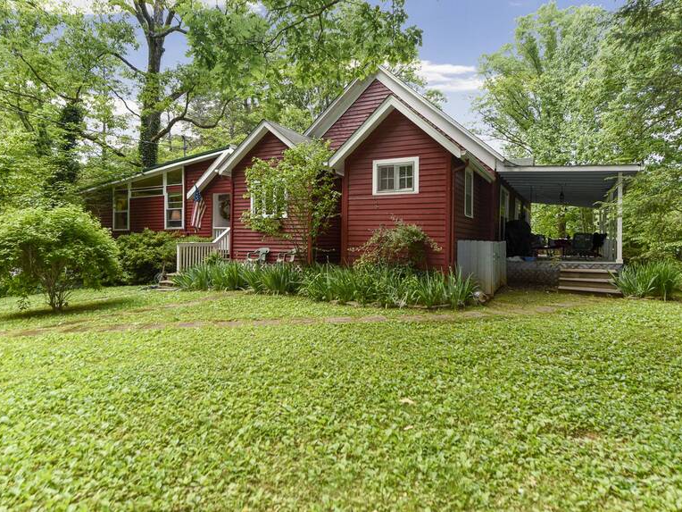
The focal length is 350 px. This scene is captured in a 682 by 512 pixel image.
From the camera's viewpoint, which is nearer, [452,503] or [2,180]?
[452,503]

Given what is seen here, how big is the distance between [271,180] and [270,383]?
6545 mm

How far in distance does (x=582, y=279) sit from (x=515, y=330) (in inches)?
218

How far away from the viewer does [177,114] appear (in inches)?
901

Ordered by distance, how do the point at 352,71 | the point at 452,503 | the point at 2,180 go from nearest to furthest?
1. the point at 452,503
2. the point at 352,71
3. the point at 2,180

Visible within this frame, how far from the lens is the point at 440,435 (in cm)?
267

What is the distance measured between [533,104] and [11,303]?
27910 mm

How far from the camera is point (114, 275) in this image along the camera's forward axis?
8424 mm

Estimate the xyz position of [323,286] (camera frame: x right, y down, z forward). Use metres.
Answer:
(-0.42, 0.72, 8.25)

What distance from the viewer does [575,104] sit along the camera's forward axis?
1856 centimetres

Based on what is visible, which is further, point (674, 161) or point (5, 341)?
point (674, 161)

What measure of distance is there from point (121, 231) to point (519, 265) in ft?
55.5

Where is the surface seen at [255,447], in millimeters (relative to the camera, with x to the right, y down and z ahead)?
(-614, 1373, 2510)

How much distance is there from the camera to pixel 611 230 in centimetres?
1243

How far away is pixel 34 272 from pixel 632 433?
32.6 feet

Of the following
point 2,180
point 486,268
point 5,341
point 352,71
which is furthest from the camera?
point 2,180

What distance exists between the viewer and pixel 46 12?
1801 centimetres

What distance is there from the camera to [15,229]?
697cm

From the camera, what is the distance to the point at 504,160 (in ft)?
32.4

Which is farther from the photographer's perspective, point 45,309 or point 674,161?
point 674,161

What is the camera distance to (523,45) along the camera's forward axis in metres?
24.0

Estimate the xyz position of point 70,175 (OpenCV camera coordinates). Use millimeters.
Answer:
(-12262, -3632, 15628)

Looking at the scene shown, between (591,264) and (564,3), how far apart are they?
22.0 meters
